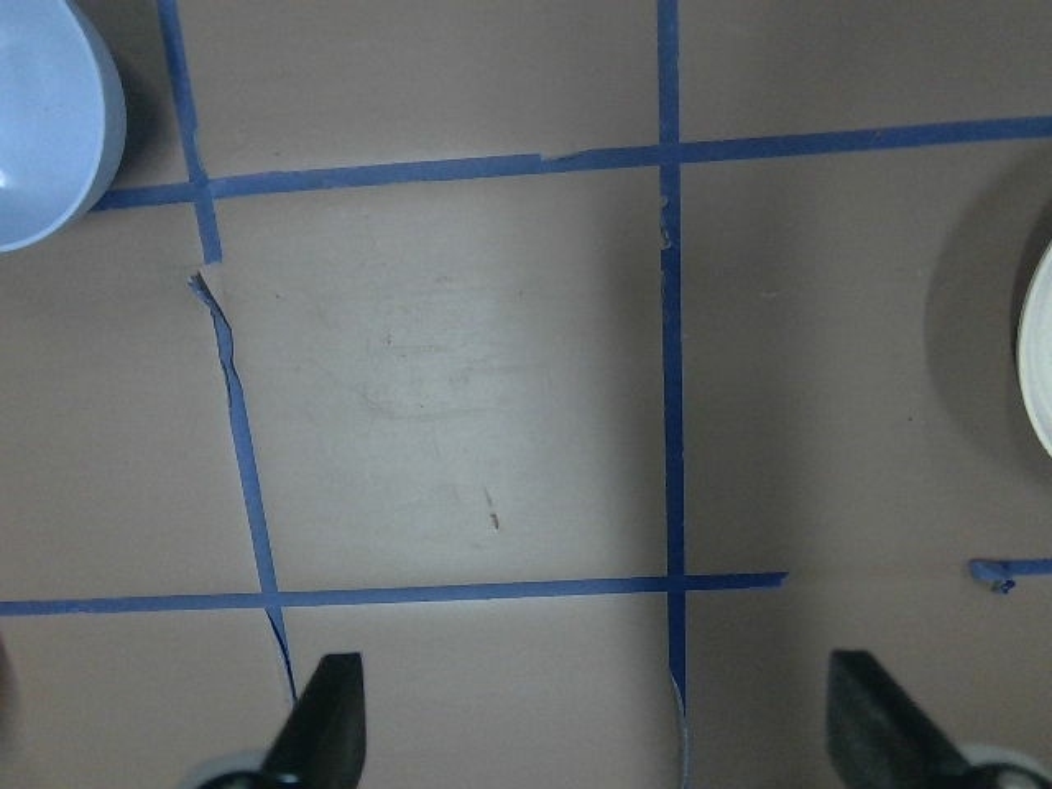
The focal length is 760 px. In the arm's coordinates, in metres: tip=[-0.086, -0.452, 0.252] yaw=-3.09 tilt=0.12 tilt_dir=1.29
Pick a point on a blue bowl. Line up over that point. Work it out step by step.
Blue bowl: pixel (40, 115)
Going straight down, the gripper lands at: (574, 393)
Error right in the picture ≈ -0.270 m
Error up in the picture ≈ 0.153 m
Picture right, in the arm's axes = (cos(yaw), sin(yaw)) = (cos(-3.09), sin(-3.09)) = (-0.999, -0.052)
Picture up, in the arm's axes = (-sin(yaw), cos(yaw)) = (0.052, -0.999)
Move = error right · picture right + error up · picture up = -0.270 · (-0.999, -0.052) + 0.153 · (0.052, -0.999) = (0.278, -0.139) m
New position = tip + move = (-0.086, -0.452) + (0.278, -0.139) = (0.192, -0.591) m
Distance to move = √(0.278² + (-0.139)²) = 0.311 m
Lined up before the move (within 0.02 m)? 0.311 ≥ 0.02, so no
